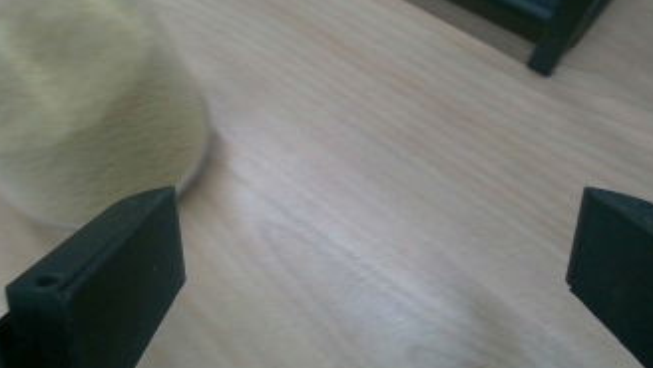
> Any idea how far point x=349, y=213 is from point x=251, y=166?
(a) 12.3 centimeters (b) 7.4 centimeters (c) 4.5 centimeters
(c)
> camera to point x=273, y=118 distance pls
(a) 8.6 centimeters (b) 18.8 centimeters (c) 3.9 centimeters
(b)
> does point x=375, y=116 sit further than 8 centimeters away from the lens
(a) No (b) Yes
(b)
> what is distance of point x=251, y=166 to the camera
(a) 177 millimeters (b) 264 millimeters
(a)
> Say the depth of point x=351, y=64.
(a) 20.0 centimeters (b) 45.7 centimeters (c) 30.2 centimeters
(a)
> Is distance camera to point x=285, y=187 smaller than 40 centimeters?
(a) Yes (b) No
(a)
